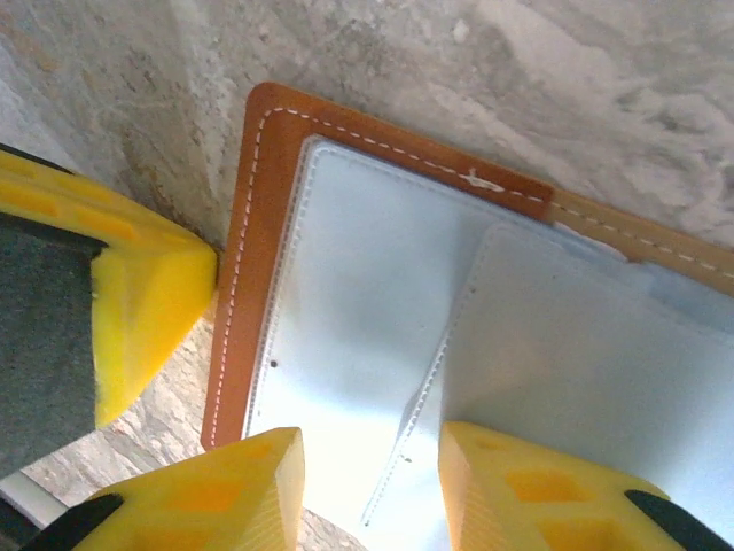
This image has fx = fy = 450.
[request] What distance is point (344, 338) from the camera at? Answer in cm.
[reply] Approximately 10 centimetres.
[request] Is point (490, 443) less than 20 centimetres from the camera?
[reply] yes
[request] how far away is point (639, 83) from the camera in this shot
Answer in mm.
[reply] It's about 65 millimetres away.
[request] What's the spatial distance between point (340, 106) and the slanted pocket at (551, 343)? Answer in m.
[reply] About 0.06 metres.
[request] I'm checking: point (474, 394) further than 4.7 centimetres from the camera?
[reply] yes
